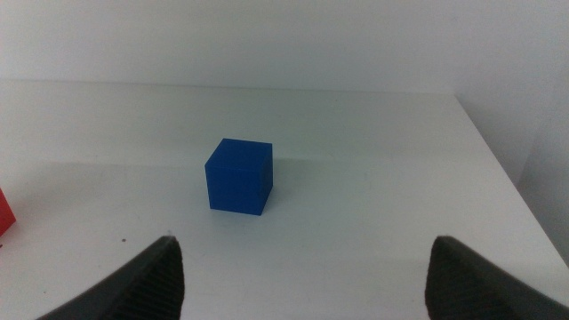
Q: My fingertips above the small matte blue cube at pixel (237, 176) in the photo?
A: No
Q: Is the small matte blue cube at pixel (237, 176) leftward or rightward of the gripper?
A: Left
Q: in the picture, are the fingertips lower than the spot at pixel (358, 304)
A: No
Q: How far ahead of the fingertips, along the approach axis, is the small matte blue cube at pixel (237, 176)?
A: 22.9 centimetres
